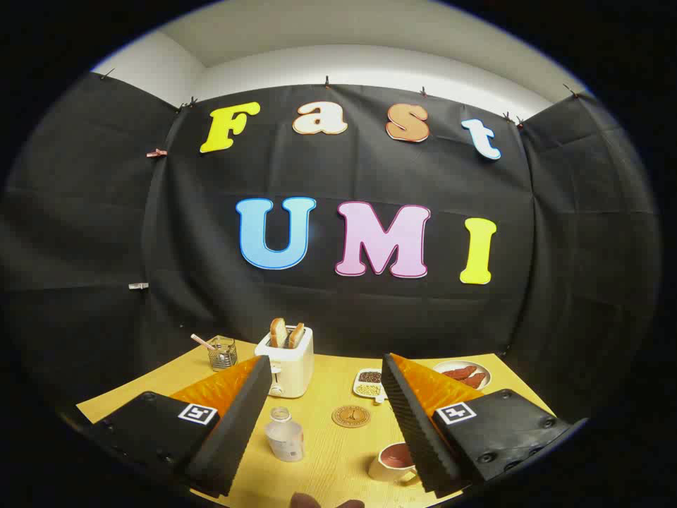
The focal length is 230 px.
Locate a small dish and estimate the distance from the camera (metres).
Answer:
[369, 387], 0.513 metres

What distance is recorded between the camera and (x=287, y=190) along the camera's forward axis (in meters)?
0.80

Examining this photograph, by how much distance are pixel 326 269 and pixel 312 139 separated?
0.58 metres

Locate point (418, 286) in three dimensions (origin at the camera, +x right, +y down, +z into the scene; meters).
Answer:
(0.296, 0.134, 0.811)

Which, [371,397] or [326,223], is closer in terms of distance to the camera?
[371,397]

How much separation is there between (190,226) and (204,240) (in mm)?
98

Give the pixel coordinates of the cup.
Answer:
(393,462)

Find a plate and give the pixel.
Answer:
(461, 374)

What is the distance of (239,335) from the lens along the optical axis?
795 mm

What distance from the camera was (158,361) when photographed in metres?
0.75

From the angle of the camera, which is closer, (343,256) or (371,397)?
(371,397)

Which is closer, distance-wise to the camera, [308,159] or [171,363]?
[171,363]

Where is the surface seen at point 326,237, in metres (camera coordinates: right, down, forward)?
(-0.043, -0.066, 0.800)

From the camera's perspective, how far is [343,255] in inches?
31.53

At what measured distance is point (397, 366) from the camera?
0.398 ft

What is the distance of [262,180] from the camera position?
0.79 metres

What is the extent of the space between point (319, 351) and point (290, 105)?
3.841 feet

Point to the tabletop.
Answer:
[326,462]

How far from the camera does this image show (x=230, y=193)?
79.0 centimetres

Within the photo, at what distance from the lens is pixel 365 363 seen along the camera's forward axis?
665 mm

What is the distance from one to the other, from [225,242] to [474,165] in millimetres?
1098

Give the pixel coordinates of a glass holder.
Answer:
[221,354]

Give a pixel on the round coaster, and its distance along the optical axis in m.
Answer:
[351,416], 0.380 m
